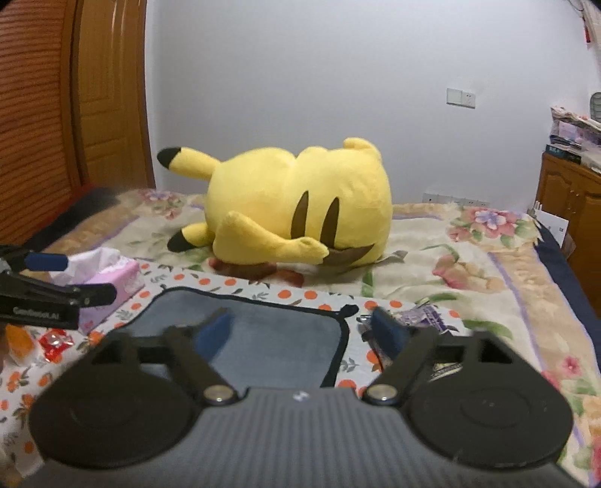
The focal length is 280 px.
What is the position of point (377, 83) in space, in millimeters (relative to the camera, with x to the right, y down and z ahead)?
(405, -864, 1262)

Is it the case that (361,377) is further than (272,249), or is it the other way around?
(272,249)

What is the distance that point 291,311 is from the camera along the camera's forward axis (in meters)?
0.395

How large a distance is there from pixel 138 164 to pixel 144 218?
1.186 meters

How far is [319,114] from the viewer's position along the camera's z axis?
1.415 metres

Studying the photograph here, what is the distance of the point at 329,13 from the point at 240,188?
1.345m

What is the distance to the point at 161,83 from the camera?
1.506 meters

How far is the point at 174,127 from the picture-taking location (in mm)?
1637

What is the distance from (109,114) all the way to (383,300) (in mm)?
1792

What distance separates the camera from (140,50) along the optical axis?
132.0cm

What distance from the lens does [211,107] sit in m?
1.523

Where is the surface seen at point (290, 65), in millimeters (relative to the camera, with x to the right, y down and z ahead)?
(-63, -1005, 1317)

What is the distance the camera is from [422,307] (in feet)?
1.173

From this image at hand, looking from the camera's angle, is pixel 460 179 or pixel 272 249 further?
pixel 460 179

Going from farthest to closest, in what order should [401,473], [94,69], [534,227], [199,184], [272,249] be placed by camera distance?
1. [199,184]
2. [94,69]
3. [534,227]
4. [272,249]
5. [401,473]

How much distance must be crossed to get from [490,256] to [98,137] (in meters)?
1.907

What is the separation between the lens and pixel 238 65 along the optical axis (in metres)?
1.368

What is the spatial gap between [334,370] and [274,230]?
0.290 m

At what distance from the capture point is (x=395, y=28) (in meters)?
1.085

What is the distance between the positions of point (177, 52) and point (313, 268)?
5.828ft

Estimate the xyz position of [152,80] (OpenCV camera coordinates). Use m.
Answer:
(-1.053, -1.170, 1.500)

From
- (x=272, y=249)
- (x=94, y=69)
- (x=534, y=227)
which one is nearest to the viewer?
(x=272, y=249)

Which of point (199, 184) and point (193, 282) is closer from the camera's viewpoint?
point (193, 282)
